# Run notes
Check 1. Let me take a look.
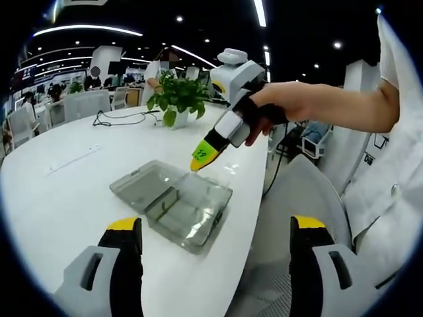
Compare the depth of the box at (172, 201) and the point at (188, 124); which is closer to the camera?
box at (172, 201)
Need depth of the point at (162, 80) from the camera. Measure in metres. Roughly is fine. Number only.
0.7
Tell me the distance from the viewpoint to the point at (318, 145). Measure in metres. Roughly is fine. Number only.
1.9
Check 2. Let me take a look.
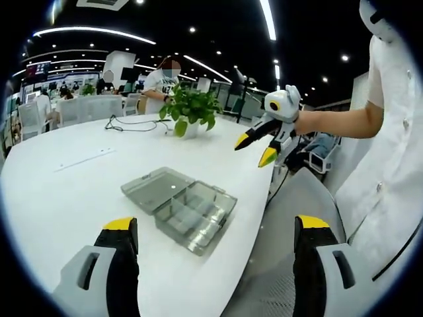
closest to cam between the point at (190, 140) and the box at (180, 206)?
box at (180, 206)
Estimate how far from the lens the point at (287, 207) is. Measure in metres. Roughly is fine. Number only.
0.3
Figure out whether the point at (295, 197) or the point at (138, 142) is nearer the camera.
point at (295, 197)
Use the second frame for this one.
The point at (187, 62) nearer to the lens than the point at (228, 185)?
no
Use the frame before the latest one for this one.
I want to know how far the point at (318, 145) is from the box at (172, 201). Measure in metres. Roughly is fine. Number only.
2.4
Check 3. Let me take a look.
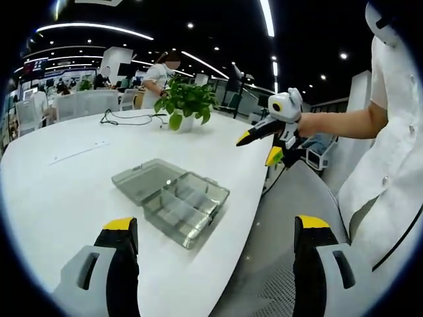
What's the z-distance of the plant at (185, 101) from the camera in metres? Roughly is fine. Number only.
0.7
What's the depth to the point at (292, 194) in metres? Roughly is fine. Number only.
0.3
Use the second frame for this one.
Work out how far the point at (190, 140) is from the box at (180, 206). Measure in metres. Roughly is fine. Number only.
0.5
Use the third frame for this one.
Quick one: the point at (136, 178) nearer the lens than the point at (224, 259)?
no
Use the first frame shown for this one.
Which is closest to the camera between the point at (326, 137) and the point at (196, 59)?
point at (326, 137)
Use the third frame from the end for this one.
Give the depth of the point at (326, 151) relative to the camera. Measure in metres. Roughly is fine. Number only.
2.0
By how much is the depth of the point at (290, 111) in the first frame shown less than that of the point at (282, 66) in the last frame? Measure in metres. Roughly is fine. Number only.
3.3
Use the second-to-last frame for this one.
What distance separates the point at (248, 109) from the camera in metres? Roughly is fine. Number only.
5.2
